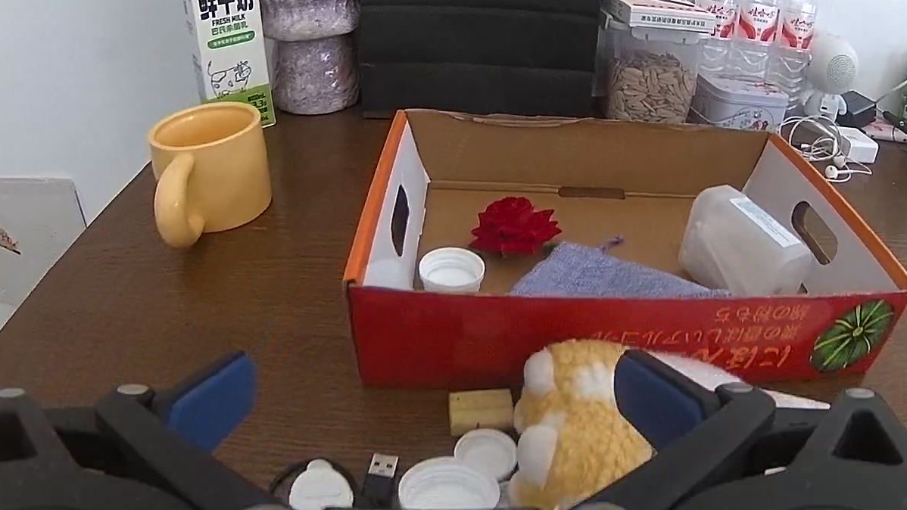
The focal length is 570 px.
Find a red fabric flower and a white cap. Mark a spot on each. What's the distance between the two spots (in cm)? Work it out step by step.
Red fabric flower: at (515, 225), depth ≈ 37.8 cm
White cap: at (452, 268), depth ≈ 35.6 cm
Gap across the image ≈ 5.1 cm
Depth gap = 37.8 − 35.6 = 2.2 cm
Total distance = √(gap across the image² + depth gap²) = √(5.1² + 2.2²) = 5.6 cm
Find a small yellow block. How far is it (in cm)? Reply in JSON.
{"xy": [481, 407], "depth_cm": 26.8}
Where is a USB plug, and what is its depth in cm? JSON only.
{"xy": [382, 471], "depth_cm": 24.3}
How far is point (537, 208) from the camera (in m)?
0.453
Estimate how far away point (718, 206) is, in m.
0.334
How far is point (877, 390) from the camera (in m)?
0.265
